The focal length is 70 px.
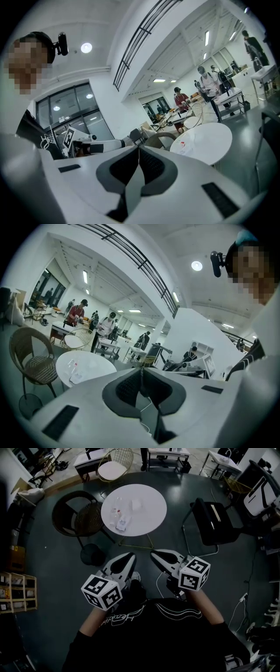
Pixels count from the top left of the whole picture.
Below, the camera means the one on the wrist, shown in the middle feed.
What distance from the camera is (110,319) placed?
1895 mm

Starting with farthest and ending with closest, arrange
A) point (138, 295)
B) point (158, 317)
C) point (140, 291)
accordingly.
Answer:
point (158, 317) → point (138, 295) → point (140, 291)

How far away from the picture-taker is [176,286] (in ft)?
10.533

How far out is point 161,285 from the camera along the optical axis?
2.377m

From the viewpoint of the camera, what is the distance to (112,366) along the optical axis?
59.1 centimetres

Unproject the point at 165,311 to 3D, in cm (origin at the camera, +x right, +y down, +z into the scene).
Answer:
(109.4, -106.2, 276.4)

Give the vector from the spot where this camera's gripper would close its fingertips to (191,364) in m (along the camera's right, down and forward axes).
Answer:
(0.156, 0.041, 0.065)

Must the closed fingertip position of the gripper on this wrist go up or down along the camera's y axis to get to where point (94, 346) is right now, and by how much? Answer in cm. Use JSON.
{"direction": "down", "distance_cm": 29.7}

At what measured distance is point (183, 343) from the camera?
8.768 feet

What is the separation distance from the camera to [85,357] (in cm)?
48.7

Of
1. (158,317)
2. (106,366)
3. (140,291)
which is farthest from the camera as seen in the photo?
(158,317)

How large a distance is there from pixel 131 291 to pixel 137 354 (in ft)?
8.611

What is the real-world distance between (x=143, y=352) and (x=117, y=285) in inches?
122.27

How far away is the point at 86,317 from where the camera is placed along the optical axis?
184.88 inches

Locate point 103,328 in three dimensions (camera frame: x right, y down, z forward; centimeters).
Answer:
(-117.2, -21.8, 186.3)

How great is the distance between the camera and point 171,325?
3.427m

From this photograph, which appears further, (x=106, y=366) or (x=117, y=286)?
(x=117, y=286)

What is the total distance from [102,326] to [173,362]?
9.565ft

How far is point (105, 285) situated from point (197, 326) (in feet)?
15.781

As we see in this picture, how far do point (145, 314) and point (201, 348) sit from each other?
374.6cm

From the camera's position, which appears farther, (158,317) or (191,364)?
(158,317)

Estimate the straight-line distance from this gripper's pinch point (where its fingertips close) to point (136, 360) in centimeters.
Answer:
302.9

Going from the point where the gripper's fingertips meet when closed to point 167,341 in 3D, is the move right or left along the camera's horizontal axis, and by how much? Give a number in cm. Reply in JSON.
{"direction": "right", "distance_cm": 132.6}

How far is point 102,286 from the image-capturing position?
2.753 m

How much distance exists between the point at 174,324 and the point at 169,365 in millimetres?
2143

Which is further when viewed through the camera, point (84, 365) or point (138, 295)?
point (138, 295)

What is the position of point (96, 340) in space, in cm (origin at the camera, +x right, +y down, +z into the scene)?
(-140.8, 14.9, 182.8)
